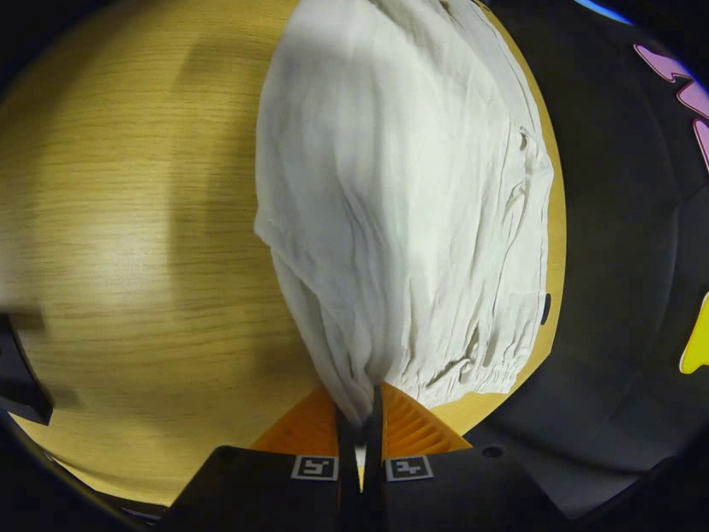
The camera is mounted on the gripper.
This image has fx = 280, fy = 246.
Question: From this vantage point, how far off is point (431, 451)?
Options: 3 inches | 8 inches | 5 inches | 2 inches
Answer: 3 inches

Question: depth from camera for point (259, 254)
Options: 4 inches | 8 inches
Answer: 4 inches

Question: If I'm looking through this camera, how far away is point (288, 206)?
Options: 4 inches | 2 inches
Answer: 4 inches

